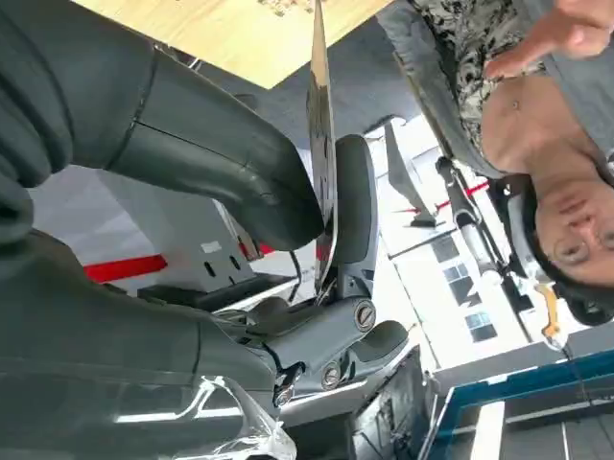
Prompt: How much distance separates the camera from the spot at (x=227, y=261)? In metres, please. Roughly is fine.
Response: ~1.17 m

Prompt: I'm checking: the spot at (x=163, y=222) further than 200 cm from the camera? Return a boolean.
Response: false

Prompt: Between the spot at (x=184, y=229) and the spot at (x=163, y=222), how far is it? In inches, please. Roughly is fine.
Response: ~2 in

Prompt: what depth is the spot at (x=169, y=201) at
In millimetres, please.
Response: ~1142 mm

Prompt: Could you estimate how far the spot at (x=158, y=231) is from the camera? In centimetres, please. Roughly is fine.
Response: ~114 cm

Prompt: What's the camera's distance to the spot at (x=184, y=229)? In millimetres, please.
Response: ~1132 mm

